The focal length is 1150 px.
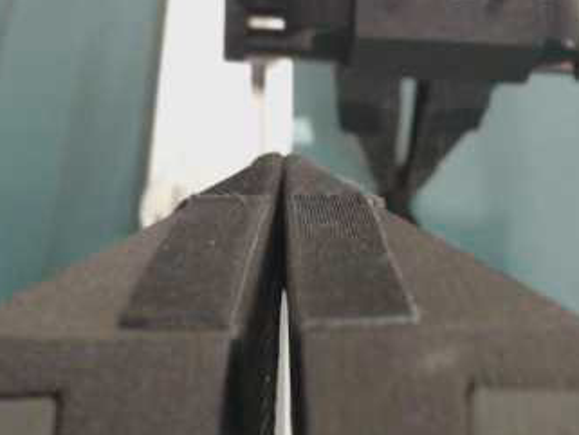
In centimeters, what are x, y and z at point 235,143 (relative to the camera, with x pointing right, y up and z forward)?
(-2.4, 3.3, 51.1)

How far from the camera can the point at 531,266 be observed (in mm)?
489

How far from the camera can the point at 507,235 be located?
49.9 centimetres

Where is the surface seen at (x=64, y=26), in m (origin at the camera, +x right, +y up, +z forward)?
(-0.113, 0.096, 0.573)

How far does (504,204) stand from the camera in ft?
1.672

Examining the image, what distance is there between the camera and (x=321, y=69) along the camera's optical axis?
1.840 ft

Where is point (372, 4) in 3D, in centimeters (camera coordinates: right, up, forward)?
(2.8, 7.1, 37.8)

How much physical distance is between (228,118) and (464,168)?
0.361 ft

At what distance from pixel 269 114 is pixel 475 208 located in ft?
0.333

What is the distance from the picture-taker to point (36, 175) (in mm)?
512

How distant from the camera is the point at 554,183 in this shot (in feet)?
1.702

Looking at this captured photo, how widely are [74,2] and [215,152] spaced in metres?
0.136

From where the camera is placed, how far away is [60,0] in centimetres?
58.4

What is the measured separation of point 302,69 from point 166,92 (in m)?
0.072

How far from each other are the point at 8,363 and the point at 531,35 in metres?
0.315

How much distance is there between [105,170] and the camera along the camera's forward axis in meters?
0.515

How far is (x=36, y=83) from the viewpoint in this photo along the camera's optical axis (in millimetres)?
547
